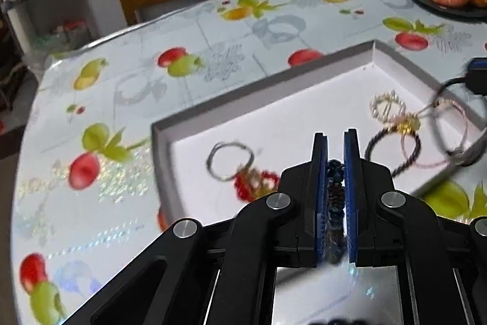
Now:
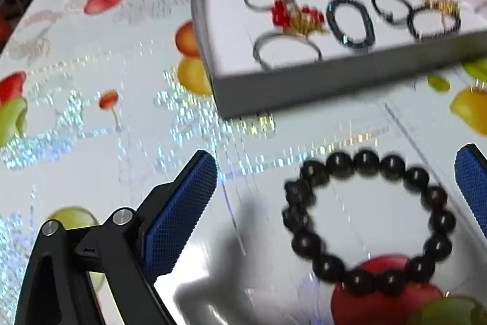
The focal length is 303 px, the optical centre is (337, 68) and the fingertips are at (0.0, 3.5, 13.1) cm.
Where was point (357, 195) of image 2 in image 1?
out of view
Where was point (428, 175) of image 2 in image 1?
out of view
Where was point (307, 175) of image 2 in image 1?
out of view
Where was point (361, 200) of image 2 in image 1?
out of view
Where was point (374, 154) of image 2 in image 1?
[342, 322]
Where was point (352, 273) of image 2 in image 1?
out of view
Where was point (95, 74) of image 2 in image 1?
[102, 261]
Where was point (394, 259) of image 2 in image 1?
out of view
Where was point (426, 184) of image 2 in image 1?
out of view
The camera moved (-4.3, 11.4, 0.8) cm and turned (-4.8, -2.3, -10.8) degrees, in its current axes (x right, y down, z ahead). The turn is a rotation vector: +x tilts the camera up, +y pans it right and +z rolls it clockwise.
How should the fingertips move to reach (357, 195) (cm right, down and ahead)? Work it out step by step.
Same point in image 1: out of view, so can't triangulate
Depth ≈ 15.2 cm
Right of the camera ≈ 1.1 cm
Down from the camera ≈ 6.8 cm
From the fingertips = (right, down, depth) − fingertips = (1.1, 6.8, 15.2) − (0.0, 3.5, 13.1) = (1.1, 3.3, 2.1) cm
Would closing now pinch that exact spot? no
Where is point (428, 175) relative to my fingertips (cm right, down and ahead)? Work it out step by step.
Same point in image 1: out of view, so can't triangulate
Depth ≈ 15.4 cm
Right of the camera ≈ 5.0 cm
Down from the camera ≈ 5.9 cm
From the fingertips = (right, down, depth) − fingertips = (5.0, 5.9, 15.4) − (0.0, 3.5, 13.1) = (5.0, 2.4, 2.3) cm
Would closing now pinch that exact spot? no
